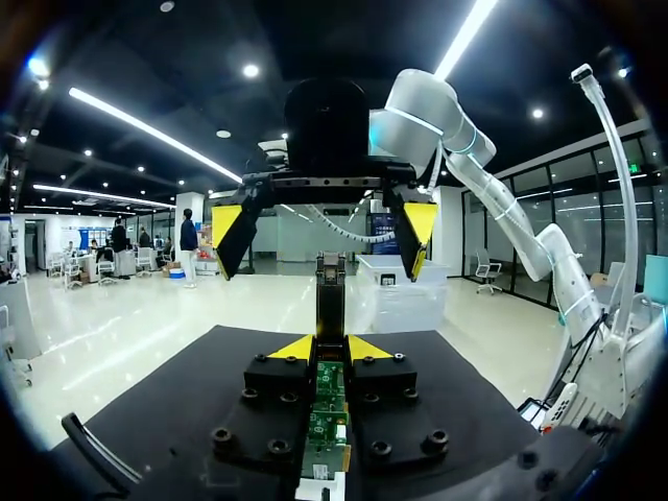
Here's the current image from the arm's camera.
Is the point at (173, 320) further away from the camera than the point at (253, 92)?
Yes.

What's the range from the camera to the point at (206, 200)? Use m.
5.63

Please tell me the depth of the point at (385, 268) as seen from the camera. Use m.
2.24

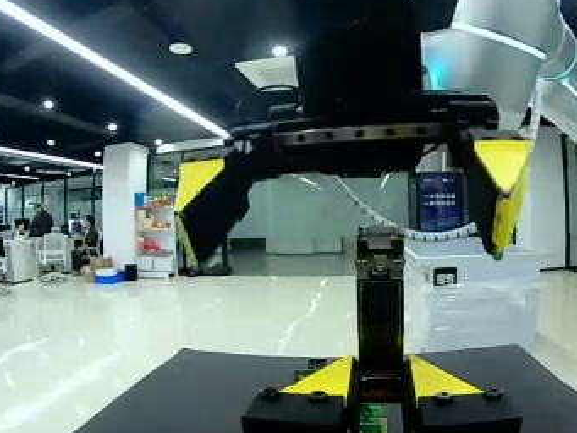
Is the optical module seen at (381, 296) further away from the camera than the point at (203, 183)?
No.

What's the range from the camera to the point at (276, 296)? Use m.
4.47

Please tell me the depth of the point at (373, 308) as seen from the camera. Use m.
0.11

